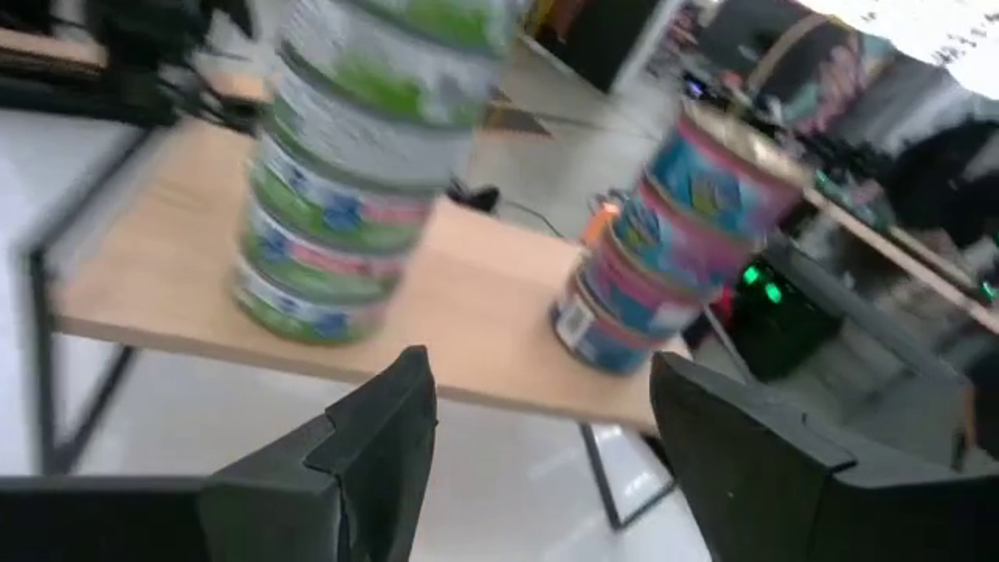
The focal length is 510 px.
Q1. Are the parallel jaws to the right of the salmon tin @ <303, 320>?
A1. yep

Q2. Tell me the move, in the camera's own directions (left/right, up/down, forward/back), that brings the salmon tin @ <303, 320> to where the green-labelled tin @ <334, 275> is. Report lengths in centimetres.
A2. right: 2.0, up: 2.1, back: 1.7

